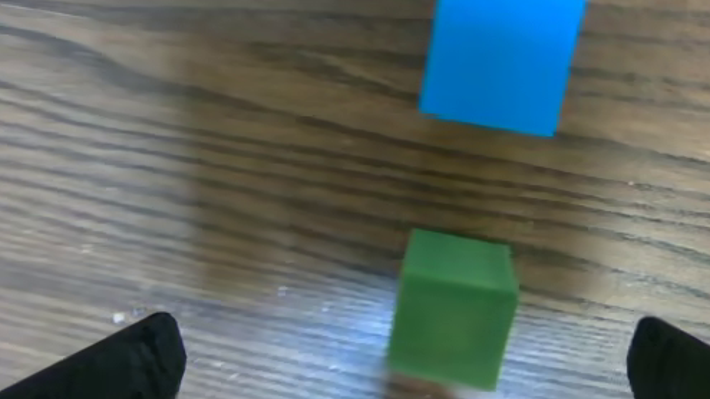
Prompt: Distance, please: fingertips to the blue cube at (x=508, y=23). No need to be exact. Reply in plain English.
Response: Distance from the claw tips to the blue cube at (x=508, y=23) is estimated at 7 centimeters.

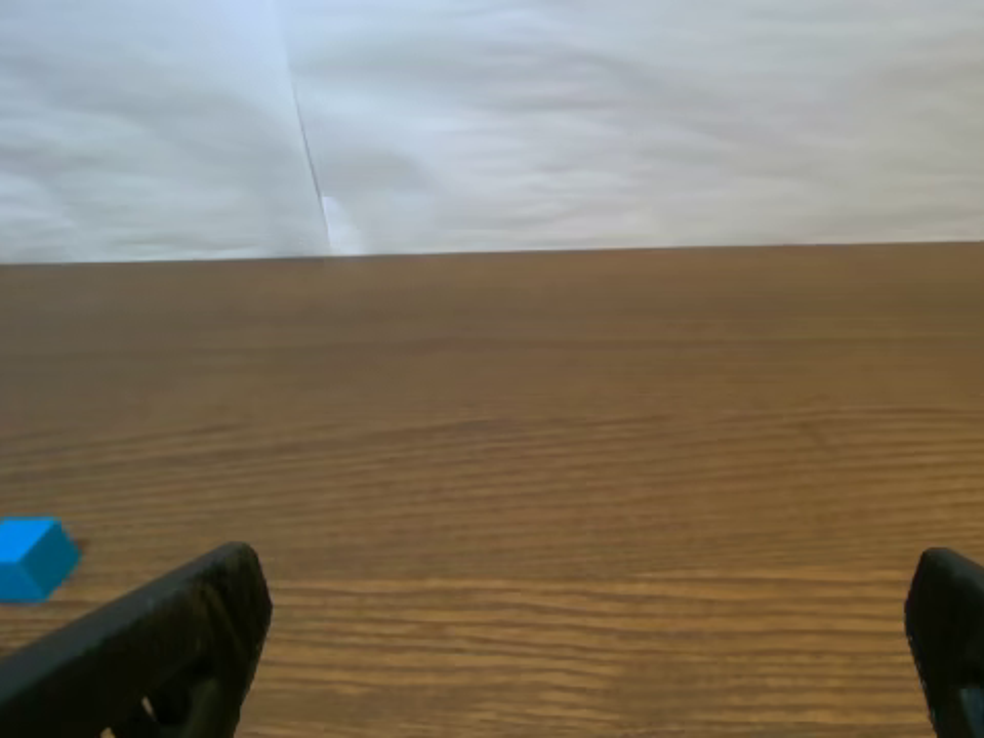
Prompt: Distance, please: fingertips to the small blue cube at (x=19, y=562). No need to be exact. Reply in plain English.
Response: Distance from the claw tips to the small blue cube at (x=19, y=562) is estimated at 32 centimeters.

